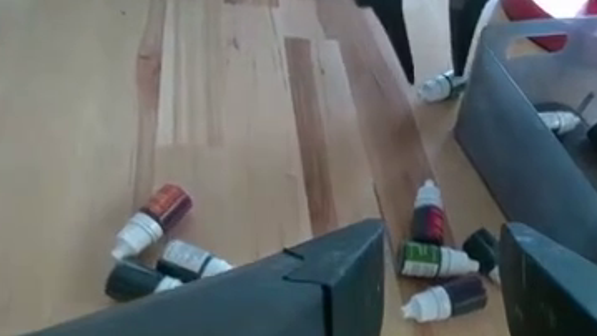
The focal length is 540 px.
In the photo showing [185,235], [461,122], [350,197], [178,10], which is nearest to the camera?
[185,235]

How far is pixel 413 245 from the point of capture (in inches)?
11.86

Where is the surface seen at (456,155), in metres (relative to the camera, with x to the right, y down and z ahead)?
(0.113, -0.009, 0.373)

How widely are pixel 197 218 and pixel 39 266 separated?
7.8cm

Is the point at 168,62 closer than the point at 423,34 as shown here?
Yes

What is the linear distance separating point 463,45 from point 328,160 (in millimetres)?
134

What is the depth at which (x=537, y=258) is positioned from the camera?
80 millimetres

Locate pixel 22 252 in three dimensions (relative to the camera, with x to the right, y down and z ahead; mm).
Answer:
(-135, 41, 299)

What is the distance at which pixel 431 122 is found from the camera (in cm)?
39.1

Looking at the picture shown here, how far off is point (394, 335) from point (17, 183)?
0.724ft

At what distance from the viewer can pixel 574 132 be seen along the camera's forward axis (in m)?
0.40

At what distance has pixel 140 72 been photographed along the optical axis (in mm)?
389

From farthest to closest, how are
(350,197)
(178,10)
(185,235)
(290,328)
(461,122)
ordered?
1. (178,10)
2. (461,122)
3. (350,197)
4. (185,235)
5. (290,328)

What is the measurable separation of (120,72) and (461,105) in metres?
0.23

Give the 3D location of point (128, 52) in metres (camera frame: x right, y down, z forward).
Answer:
(-0.116, -0.081, 0.401)

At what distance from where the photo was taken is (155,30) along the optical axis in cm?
41.8

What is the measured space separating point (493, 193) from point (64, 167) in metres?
0.27

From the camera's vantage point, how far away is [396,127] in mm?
384

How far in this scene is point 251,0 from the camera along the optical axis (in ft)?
1.50

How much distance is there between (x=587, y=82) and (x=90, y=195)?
363mm

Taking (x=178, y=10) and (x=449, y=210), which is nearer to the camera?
(x=449, y=210)

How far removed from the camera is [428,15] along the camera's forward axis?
48.1 centimetres

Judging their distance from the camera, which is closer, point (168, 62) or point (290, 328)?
point (290, 328)
